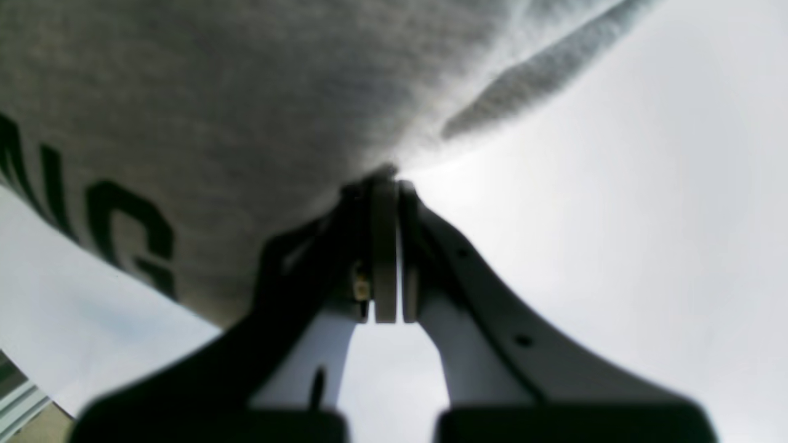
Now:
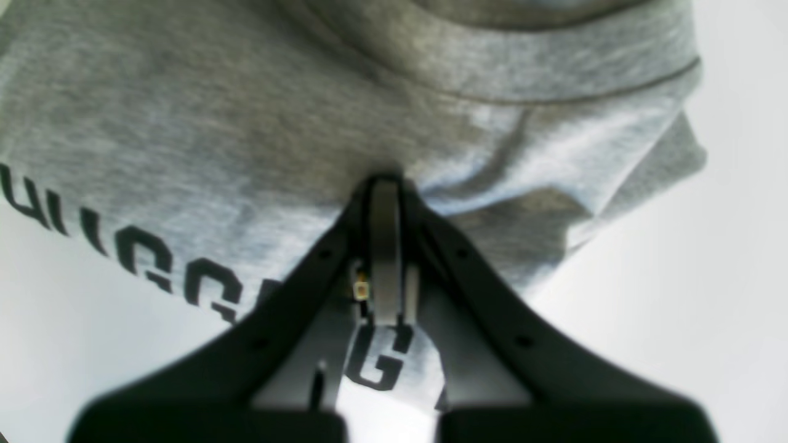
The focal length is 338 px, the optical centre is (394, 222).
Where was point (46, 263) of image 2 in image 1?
out of view
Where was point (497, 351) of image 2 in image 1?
on the gripper
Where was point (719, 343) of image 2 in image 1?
out of view
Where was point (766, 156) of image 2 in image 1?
out of view
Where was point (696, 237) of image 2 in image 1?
out of view
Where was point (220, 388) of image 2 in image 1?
on the gripper
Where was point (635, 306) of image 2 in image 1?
out of view
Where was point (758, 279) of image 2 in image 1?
out of view
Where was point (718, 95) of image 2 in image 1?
out of view
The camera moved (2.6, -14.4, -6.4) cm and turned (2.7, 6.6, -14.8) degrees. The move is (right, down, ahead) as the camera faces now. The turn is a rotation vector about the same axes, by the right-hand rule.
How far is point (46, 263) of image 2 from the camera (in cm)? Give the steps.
Same point in image 1: out of view, so can't triangulate
Depth by eye ≈ 14.9 cm
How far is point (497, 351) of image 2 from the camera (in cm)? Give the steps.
Same point in image 1: it moves with the camera, so can't triangulate
Depth by eye ≈ 5.7 cm
